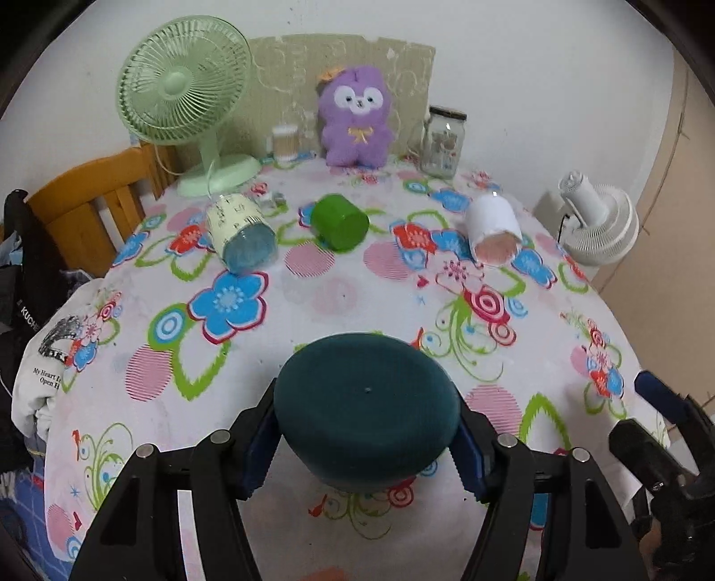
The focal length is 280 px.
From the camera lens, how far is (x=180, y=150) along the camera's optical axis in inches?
17.36

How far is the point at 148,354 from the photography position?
0.20 meters

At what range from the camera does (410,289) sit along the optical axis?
26.7 centimetres

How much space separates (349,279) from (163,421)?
21.5 cm

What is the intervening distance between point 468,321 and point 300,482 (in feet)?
0.65

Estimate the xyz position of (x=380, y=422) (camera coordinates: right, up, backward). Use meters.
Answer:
(0.006, -0.033, -0.077)

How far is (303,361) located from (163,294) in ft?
0.82

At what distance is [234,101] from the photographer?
0.28 meters

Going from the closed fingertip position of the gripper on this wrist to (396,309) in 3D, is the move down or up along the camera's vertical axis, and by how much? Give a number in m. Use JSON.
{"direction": "up", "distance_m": 0.037}

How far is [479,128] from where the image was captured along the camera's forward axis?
0.52 m

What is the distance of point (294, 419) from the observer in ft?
0.26

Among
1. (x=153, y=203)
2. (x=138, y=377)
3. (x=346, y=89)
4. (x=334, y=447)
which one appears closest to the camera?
(x=334, y=447)

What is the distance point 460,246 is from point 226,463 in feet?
1.09

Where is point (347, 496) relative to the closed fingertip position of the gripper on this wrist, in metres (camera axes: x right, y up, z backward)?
(-0.008, -0.083, -0.016)

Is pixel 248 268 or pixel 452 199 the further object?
pixel 452 199

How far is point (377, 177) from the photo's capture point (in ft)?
1.47

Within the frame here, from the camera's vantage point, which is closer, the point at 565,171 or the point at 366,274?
the point at 366,274

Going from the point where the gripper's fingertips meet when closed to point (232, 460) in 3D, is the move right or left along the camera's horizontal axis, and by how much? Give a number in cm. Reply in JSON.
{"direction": "left", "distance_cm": 3.7}

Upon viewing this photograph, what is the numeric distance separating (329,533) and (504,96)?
2.697ft

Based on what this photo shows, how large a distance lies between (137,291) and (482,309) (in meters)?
0.38

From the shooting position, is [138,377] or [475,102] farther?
[475,102]

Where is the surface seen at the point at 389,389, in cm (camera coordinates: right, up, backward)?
(0.9, -2.4, -8.4)

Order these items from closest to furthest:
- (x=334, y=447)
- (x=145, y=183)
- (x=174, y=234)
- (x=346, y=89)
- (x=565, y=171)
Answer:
(x=334, y=447) → (x=174, y=234) → (x=346, y=89) → (x=145, y=183) → (x=565, y=171)

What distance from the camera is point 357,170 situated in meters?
0.46

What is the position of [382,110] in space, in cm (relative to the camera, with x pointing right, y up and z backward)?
(4.2, 37.7, -41.1)

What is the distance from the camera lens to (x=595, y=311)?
0.27m

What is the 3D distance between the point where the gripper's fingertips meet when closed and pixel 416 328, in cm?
11.9
